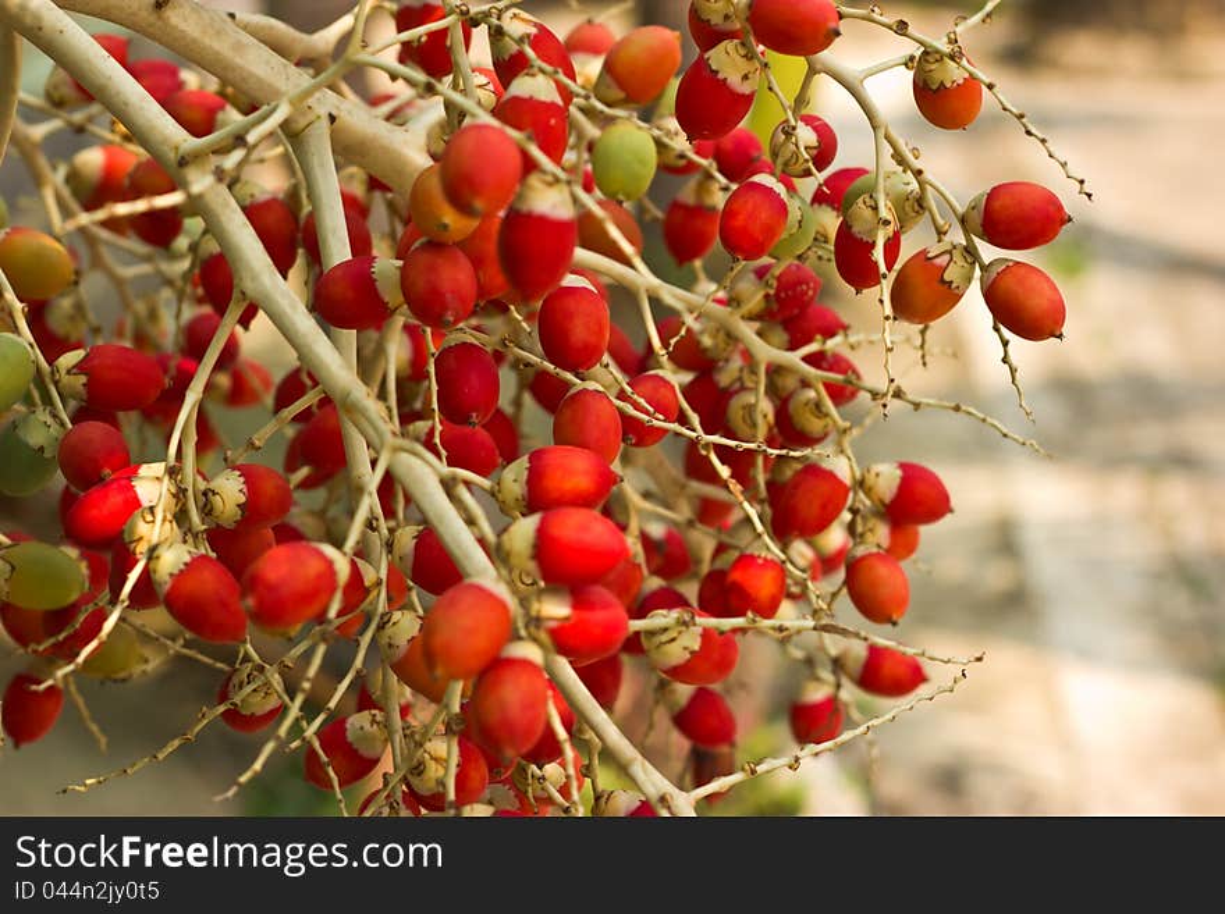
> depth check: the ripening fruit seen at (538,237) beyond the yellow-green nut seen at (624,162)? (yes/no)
no
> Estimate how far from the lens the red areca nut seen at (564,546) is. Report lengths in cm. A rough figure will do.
approximately 50 centimetres
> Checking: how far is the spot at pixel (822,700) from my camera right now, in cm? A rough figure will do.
approximately 76 centimetres
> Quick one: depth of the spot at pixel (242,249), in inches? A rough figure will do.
approximately 22 inches
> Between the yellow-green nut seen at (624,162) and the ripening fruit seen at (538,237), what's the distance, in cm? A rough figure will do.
approximately 12 centimetres
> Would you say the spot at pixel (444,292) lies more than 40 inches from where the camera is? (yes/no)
no
